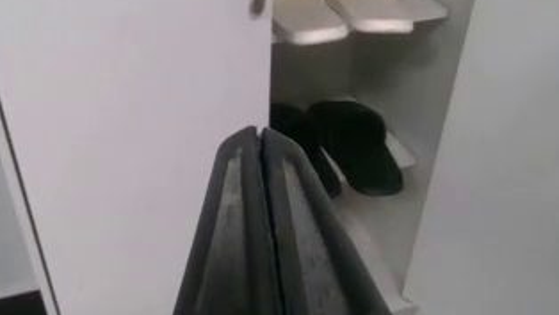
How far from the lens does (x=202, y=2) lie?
1.480 feet

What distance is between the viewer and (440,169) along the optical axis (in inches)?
25.98

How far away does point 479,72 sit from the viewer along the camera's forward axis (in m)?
0.587

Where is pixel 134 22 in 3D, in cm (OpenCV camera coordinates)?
(-11.1, -10.2, 43.8)

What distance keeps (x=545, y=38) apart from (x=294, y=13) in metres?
0.215

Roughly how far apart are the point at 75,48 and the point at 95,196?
0.141 metres

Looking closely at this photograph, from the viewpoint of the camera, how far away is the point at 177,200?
54.6 centimetres

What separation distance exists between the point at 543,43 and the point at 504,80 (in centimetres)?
4.9

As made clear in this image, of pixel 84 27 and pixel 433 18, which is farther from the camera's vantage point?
pixel 433 18

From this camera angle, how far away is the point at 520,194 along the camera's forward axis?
0.607 m

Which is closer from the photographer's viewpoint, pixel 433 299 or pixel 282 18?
pixel 282 18

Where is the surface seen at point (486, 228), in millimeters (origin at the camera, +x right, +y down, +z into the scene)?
(215, 76, 651)

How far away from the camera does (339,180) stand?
67.9 centimetres

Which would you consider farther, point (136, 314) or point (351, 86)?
point (351, 86)

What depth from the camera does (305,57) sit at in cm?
80.1

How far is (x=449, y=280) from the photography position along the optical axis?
2.348 ft

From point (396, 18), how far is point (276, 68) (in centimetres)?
27.8

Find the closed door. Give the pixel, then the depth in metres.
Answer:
(105, 95), 0.461 metres
